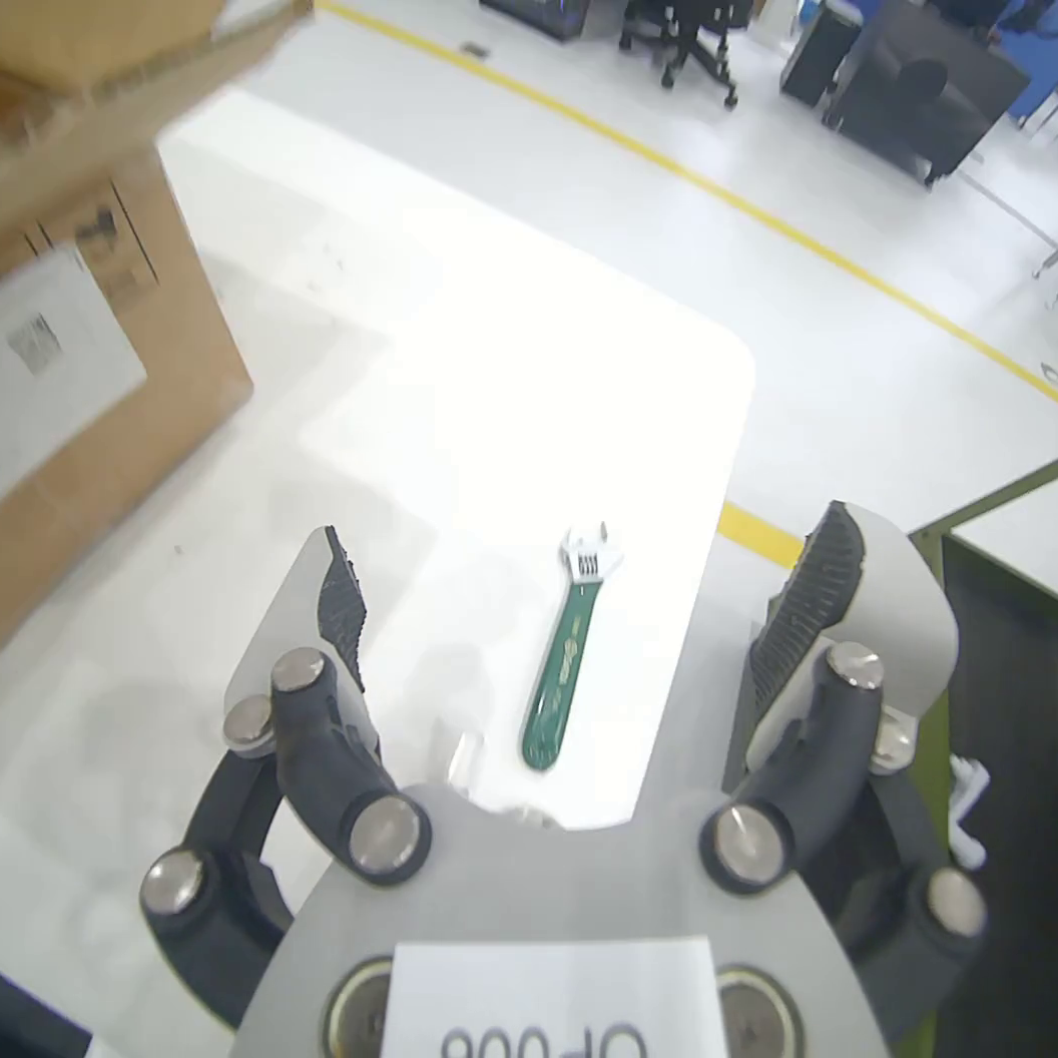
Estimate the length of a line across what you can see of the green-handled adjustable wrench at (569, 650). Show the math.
Actual span ≈ 15.6 cm
Edges: (544, 771), (597, 522)
Span in the image = √((597 − 544)² + (771 − 522)²) = 255 px
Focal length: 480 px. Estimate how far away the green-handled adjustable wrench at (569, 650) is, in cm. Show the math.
Depth = focal length × actual span ÷ span in the image = 480 × 15.6 ÷ 255 = 29.4 cm
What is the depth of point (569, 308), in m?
0.424
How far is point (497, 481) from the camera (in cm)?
33.0
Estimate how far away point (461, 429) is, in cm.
34.1
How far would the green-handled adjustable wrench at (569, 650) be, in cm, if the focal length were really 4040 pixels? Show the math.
Depth = focal length × actual span ÷ span in the image = 4040 × 15.6 ÷ 255 = 247.2 cm
